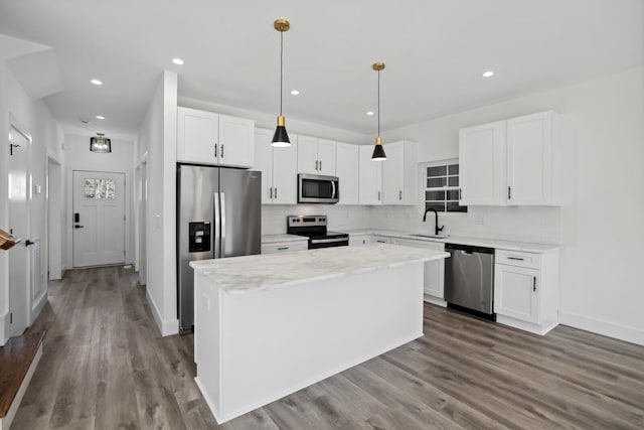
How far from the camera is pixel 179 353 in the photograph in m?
2.88

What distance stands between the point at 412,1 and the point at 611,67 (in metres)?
2.44

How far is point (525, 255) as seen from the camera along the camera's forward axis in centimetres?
341

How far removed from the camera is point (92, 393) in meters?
2.27

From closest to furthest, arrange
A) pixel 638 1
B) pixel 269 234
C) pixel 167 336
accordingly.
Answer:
pixel 638 1
pixel 167 336
pixel 269 234

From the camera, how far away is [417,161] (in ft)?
17.0

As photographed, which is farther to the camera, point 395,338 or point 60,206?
point 60,206

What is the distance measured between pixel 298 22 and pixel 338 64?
2.56 ft

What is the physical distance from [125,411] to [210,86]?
3112 mm

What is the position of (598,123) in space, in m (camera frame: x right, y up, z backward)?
(2.91, 0.97, -3.36)

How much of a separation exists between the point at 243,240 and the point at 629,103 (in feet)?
13.8

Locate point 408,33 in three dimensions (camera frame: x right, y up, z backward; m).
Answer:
(0.67, 1.41, -2.48)

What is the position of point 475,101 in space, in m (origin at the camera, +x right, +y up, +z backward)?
(1.95, 1.44, -4.05)

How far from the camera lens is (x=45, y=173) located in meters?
4.41

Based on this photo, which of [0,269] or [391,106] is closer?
[0,269]

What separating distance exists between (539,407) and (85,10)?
163 inches

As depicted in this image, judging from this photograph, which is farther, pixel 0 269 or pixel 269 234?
pixel 269 234

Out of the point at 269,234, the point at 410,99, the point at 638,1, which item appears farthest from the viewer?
the point at 269,234

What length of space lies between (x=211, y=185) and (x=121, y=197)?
4461 mm

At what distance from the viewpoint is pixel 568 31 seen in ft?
8.01

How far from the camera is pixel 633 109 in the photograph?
3145mm

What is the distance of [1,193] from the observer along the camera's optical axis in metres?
2.64

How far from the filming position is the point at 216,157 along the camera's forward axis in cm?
364
